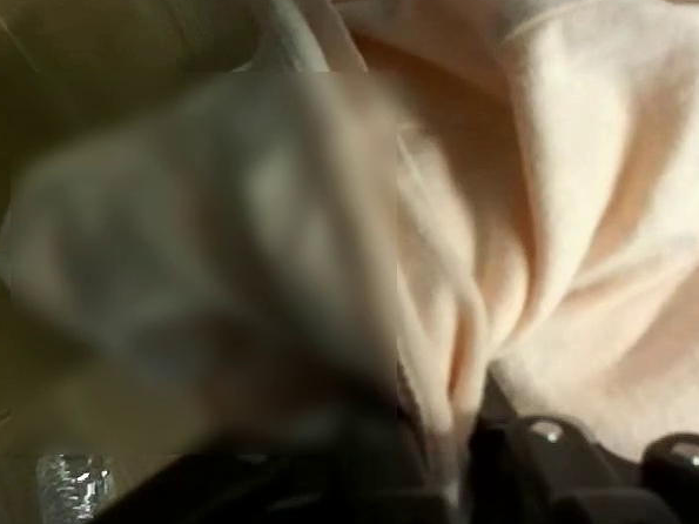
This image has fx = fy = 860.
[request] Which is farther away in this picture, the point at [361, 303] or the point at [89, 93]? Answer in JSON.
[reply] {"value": "point at [89, 93]"}
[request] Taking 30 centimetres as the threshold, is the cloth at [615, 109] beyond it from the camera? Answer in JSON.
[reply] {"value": false}
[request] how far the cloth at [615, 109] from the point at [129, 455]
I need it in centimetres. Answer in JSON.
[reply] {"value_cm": 62.7}
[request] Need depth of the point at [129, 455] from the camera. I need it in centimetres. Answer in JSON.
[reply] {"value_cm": 70.6}
